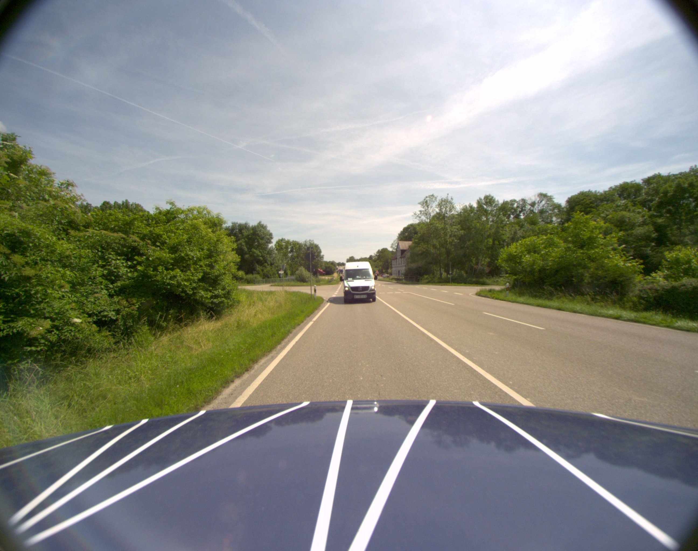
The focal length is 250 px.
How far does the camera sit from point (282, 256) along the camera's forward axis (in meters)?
60.0

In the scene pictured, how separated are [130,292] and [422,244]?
170ft

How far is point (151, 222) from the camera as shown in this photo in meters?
8.68

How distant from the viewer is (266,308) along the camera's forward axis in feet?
48.1

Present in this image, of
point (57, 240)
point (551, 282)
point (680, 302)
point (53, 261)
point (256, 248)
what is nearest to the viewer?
point (53, 261)

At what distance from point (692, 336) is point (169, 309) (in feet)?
50.3

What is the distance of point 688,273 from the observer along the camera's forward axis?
16.7 m

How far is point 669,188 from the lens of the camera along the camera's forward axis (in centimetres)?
3840

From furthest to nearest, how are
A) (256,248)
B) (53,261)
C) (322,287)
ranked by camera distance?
(256,248) → (322,287) → (53,261)

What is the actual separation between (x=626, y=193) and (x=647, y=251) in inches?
2565

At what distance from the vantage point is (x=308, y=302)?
1552 cm

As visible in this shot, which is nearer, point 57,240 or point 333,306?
point 57,240

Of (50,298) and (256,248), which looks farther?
(256,248)

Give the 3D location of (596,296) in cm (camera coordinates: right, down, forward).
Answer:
(1253, 95, 1250)

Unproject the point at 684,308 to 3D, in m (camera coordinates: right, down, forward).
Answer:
(12.47, 1.11, 9.14)

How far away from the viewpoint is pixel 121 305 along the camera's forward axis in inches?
237

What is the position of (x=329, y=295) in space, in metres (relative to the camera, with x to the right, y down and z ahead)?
(-1.88, 1.56, 22.44)

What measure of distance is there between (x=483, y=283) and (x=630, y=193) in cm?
7997

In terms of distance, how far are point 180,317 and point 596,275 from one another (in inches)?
754

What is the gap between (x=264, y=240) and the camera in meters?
56.1

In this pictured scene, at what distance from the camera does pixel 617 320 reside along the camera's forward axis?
849 centimetres

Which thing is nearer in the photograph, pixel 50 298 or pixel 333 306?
pixel 50 298

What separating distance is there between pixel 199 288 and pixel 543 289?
19881 mm
